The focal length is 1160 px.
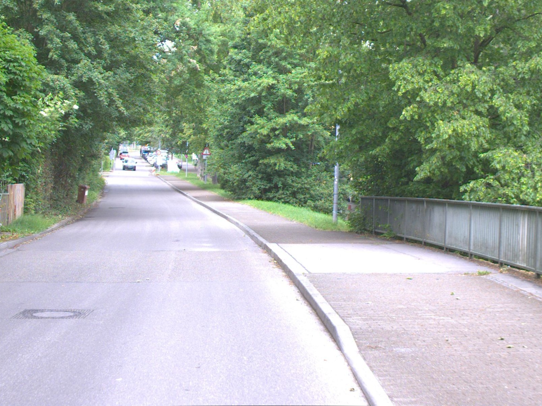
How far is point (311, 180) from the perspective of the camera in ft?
201

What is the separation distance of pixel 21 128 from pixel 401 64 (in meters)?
9.47

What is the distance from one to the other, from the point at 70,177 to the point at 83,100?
276 inches

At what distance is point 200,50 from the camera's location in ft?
238

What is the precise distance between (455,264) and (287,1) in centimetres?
1196

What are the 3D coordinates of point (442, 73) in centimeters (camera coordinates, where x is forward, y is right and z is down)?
(2289, 338, -254)

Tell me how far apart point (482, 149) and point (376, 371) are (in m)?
13.3

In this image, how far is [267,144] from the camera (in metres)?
60.5

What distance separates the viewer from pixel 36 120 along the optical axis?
1122 inches

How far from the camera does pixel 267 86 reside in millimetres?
60334

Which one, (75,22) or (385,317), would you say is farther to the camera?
(75,22)

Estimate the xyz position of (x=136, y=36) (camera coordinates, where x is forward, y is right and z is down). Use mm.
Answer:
(40540, -4702, -5792)

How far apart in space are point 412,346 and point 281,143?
49.7 metres

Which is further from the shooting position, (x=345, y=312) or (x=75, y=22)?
(x=75, y=22)

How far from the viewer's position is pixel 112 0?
4079 centimetres

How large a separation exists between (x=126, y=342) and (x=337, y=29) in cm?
1580

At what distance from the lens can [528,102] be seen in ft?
73.4

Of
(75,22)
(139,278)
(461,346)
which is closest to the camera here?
(461,346)

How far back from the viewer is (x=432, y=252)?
21.5m

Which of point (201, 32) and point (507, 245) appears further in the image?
point (201, 32)

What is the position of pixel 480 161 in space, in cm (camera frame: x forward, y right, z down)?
(2249, 406, -80)

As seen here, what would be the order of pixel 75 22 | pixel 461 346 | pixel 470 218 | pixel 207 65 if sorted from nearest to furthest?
pixel 461 346, pixel 470 218, pixel 75 22, pixel 207 65

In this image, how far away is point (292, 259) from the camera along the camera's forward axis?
1979 cm
